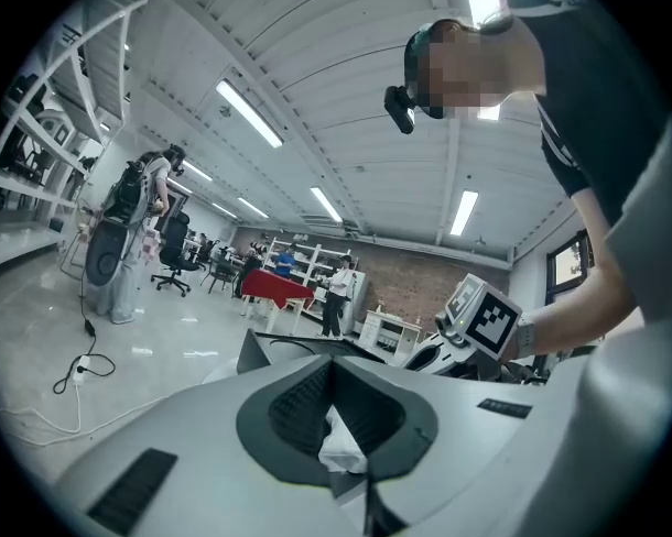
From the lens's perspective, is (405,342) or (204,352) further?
(405,342)

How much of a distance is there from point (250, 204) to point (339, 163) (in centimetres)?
348.7

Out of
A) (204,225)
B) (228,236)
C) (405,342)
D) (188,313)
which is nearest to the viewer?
(188,313)

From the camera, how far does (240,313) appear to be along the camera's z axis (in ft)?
8.164

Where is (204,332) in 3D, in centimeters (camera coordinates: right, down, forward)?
(-140.6, 69.5, 144.6)

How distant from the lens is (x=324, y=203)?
335.5 cm

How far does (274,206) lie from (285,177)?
166.6 cm

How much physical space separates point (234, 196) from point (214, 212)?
3.941 feet

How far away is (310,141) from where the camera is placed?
2147mm

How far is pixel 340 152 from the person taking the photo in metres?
2.331

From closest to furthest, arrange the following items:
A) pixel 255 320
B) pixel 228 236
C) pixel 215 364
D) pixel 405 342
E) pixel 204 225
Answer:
1. pixel 215 364
2. pixel 255 320
3. pixel 405 342
4. pixel 204 225
5. pixel 228 236

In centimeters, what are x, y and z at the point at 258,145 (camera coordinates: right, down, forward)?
(-150.2, -237.1, 259.7)

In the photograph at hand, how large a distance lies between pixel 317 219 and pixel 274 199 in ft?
4.642

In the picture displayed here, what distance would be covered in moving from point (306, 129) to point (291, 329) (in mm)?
3306

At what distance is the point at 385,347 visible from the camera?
367.8 centimetres

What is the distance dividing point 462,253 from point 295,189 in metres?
4.304

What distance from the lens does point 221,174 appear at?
3852 mm

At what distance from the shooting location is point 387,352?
11.535 feet

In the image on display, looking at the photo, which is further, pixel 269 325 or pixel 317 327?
pixel 317 327

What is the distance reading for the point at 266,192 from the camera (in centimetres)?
425.4

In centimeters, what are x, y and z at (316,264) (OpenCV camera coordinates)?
(-52.8, -10.6, 452.3)

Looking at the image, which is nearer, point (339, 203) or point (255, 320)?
point (255, 320)

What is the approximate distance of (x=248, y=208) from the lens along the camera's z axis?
4.924 metres
